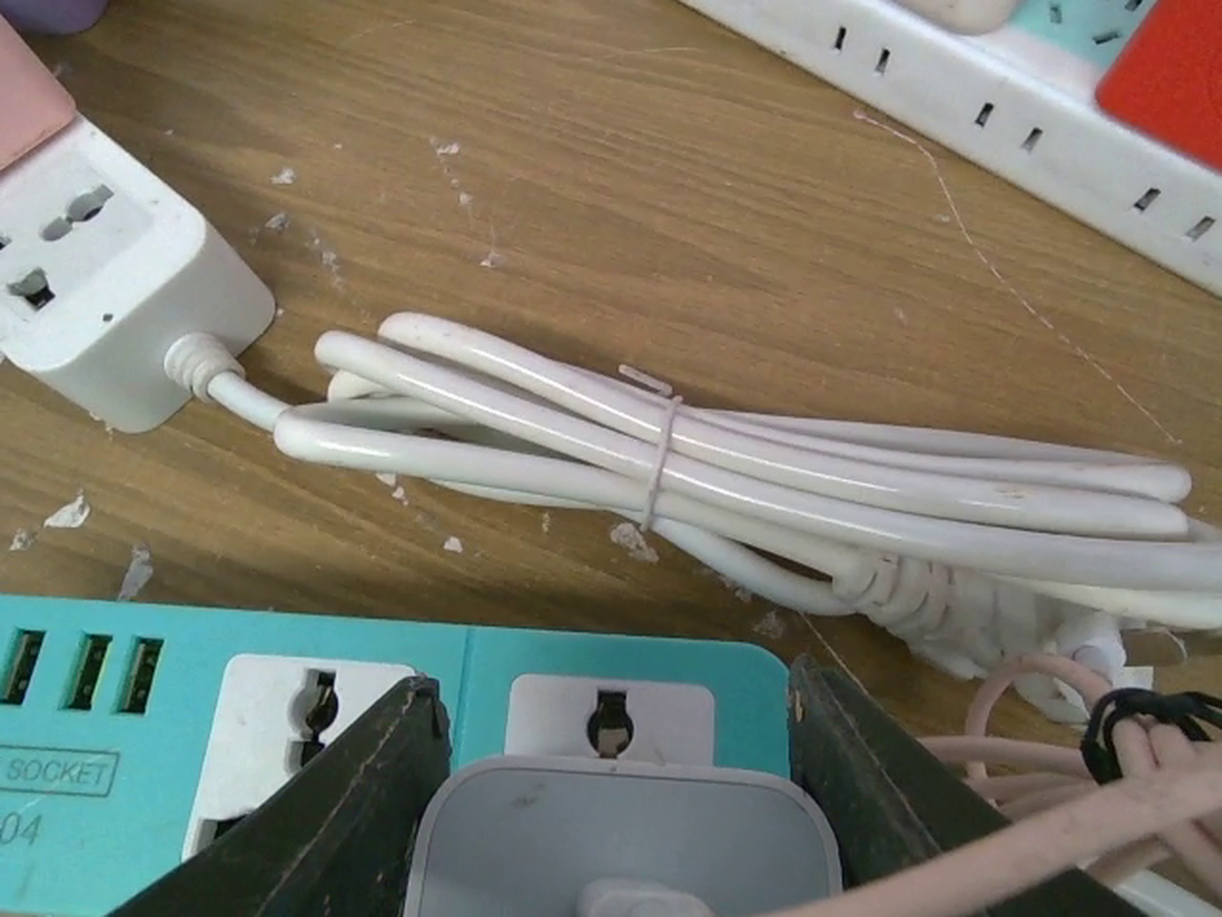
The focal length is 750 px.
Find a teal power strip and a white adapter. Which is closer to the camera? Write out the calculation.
Teal power strip: pixel (100, 782), depth ≈ 12.0 cm
White adapter: pixel (117, 268), depth ≈ 15.7 cm
Depths: 12.0 < 15.7
Closer: teal power strip
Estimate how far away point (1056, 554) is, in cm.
11.8
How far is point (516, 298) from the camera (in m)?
0.19
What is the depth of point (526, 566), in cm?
16.2
